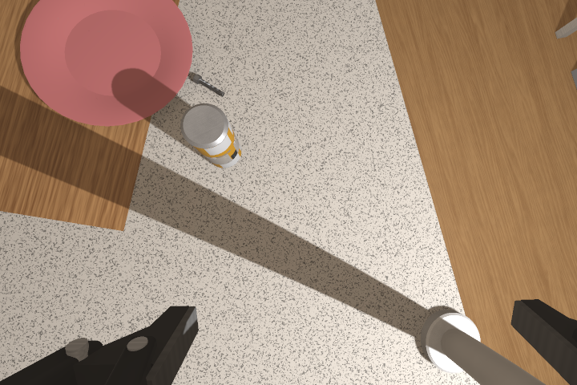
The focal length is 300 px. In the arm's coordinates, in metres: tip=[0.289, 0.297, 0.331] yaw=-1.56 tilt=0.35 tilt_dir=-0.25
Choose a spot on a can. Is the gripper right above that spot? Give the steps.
Can: at (211, 135)
Going straight down, the gripper lands at: (294, 241)
Gap right in the image ≈ -0.101 m
Gap up in the image ≈ 0.129 m
Image right, in the arm's axes = (cos(yaw), sin(yaw)) = (cos(-1.56), sin(-1.56)) = (0.011, -1.000)
Image up, in the arm's axes = (-sin(yaw), cos(yaw)) = (1.000, 0.011)
Move = gap right * image right + gap up * image up = -0.101 * (0.011, -1.000) + 0.129 * (1.000, 0.011) = (0.128, 0.102) m
Target = tip + move = (0.289, 0.297) + (0.128, 0.102) = (0.417, 0.399) m
Length of the move = sqrt(0.128^2 + 0.102^2) = 0.164 m
Lined up (within 0.02 m)? 0.164 >= 0.02, so no
